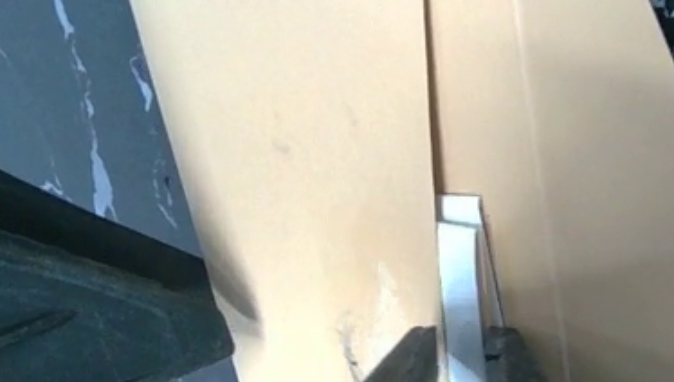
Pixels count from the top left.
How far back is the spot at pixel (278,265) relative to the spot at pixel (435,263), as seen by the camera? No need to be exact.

43 mm

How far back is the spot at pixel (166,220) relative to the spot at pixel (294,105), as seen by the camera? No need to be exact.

68 mm

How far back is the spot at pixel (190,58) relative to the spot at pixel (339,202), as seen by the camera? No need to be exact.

26 mm

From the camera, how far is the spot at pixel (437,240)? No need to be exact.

149 mm

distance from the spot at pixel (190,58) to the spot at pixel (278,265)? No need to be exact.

52 mm

